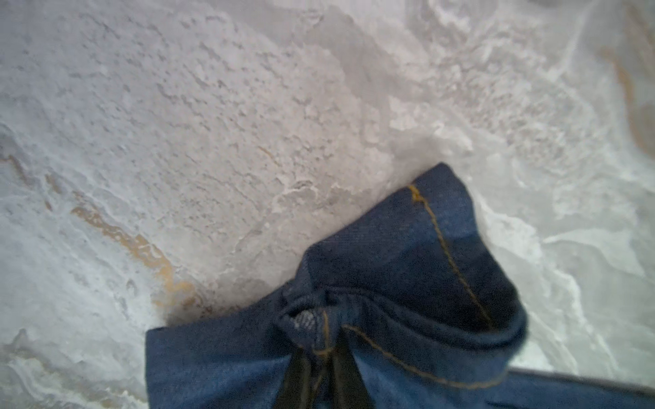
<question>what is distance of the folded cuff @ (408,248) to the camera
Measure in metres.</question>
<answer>It's roughly 0.087m from the lens.</answer>
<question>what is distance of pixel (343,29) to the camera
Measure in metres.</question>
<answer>It's roughly 0.078m from the lens.</answer>
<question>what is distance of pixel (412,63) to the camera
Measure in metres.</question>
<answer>It's roughly 0.078m from the lens.</answer>
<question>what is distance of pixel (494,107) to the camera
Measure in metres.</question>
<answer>It's roughly 0.079m from the lens.</answer>
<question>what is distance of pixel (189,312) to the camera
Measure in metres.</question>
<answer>It's roughly 0.101m from the lens.</answer>
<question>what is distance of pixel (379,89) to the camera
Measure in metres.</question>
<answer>It's roughly 0.081m from the lens.</answer>
